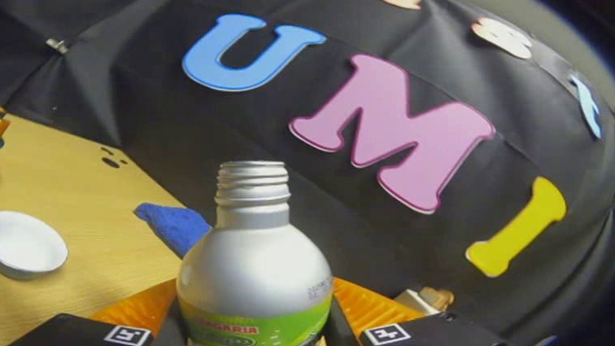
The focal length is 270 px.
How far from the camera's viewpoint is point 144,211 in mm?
368

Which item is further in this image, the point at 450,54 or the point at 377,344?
the point at 450,54

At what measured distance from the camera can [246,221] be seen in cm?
9.1

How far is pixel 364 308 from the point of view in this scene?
0.100 m

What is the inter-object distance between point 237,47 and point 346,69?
0.259 meters

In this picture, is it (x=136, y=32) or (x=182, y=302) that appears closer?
(x=182, y=302)

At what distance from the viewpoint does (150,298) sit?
0.091m

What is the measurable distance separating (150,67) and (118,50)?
121mm

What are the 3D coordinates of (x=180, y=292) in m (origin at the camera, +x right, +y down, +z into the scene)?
(-0.048, 0.054, 0.083)

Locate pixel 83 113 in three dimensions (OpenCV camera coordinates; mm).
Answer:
(-561, -187, 464)

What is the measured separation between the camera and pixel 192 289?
3.13 inches

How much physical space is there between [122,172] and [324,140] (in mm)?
452

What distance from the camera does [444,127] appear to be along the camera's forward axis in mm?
492

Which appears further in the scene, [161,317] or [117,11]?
[117,11]

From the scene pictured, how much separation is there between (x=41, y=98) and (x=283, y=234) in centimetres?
80.3

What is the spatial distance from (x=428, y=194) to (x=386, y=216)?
0.100 meters

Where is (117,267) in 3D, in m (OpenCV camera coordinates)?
(-0.208, 0.122, 0.215)

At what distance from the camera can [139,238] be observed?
0.305 m

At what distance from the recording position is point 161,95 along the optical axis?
523 mm

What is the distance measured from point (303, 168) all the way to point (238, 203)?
0.438 metres

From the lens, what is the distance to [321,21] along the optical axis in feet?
1.762
